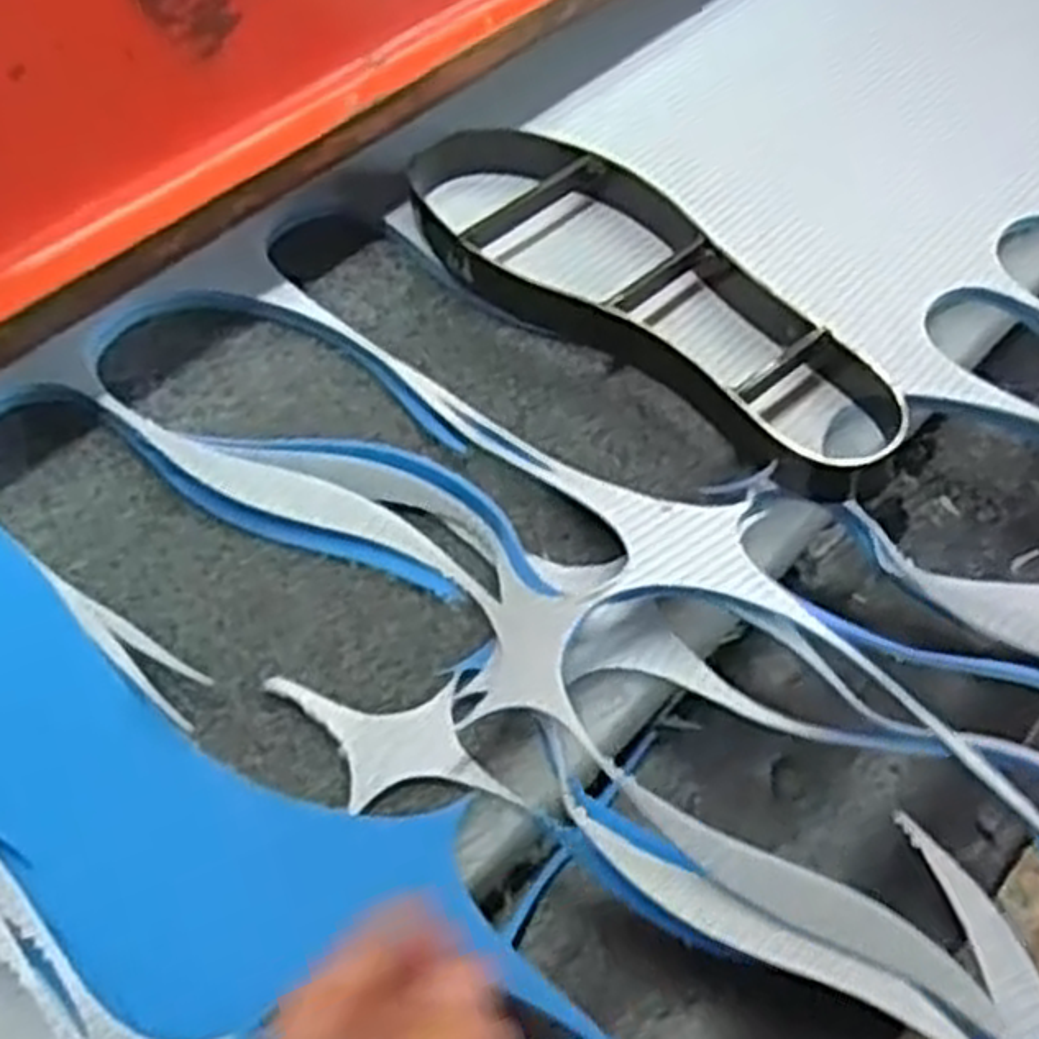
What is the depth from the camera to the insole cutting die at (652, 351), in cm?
58.2
